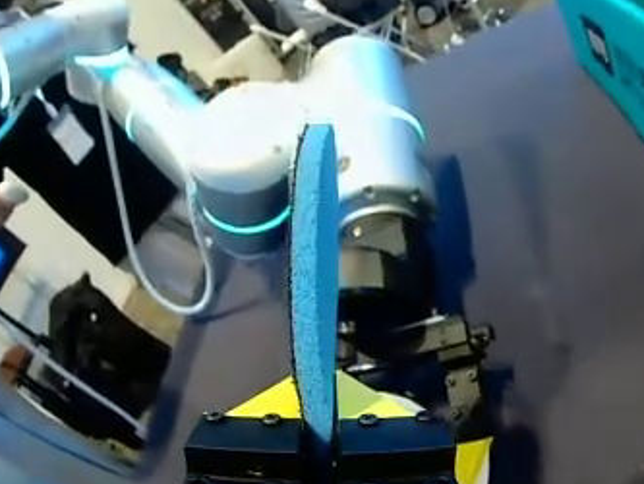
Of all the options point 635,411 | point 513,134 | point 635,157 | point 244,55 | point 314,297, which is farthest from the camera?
point 244,55

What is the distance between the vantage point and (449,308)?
332 mm

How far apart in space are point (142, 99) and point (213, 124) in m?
0.189

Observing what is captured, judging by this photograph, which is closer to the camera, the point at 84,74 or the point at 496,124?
the point at 496,124

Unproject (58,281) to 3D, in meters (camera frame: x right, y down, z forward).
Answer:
(-1.927, 0.310, 2.536)

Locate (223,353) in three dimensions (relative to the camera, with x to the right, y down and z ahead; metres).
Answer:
(-0.122, 0.139, 0.484)

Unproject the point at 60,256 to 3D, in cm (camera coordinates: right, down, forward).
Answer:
(-194.1, 12.7, 258.8)

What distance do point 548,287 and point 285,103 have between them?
0.861 feet

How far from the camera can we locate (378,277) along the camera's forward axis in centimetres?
21.6

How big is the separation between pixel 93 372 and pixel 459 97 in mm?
1923

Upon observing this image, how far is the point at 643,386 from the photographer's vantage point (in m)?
0.188

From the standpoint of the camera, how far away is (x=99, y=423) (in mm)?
1684

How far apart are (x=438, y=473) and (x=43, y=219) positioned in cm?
322.4

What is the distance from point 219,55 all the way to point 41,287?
3.530 metres

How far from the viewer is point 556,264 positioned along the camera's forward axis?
28.8 cm

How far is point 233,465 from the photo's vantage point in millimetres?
76

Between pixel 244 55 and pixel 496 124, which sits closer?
pixel 496 124

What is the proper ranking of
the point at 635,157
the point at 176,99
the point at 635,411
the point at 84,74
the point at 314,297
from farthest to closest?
the point at 84,74 → the point at 176,99 → the point at 635,157 → the point at 635,411 → the point at 314,297

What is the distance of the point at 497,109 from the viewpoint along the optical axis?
45.3 centimetres

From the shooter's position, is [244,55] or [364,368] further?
[244,55]

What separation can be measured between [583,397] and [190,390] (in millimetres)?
435

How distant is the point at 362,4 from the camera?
218.0 centimetres

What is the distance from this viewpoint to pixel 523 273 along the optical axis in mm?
304
